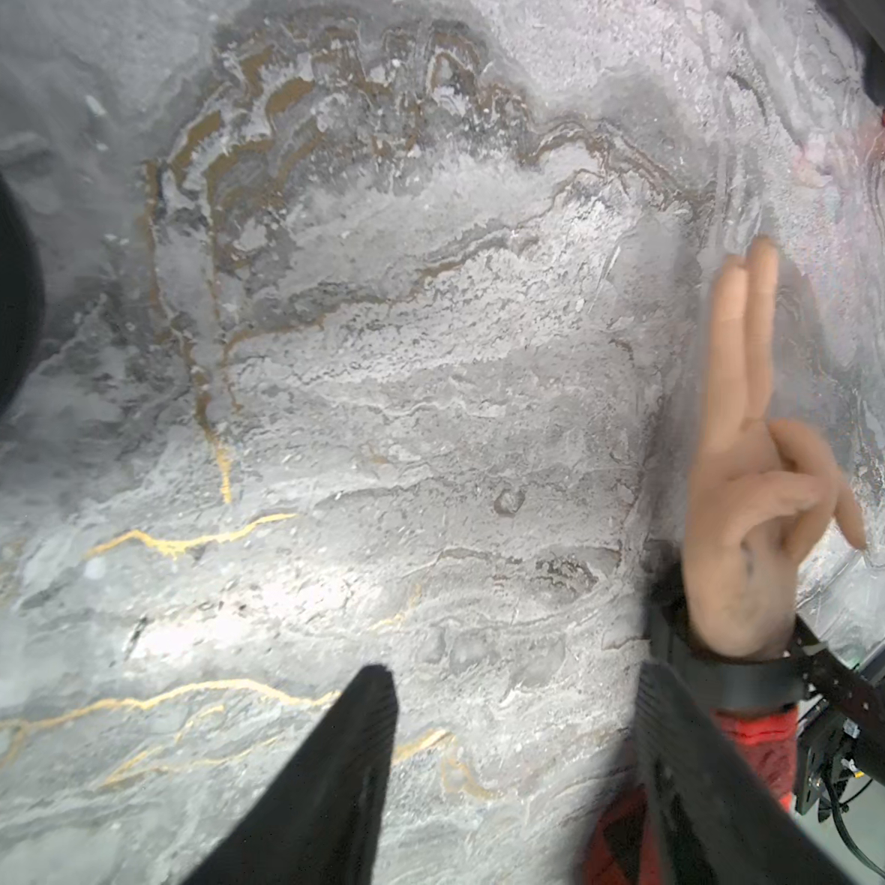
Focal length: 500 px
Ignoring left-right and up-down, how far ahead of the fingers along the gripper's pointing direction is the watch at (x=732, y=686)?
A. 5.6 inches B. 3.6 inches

B.

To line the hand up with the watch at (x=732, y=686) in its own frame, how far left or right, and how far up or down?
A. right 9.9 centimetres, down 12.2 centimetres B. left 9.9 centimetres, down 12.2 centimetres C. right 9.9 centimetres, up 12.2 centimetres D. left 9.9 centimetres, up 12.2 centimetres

A.

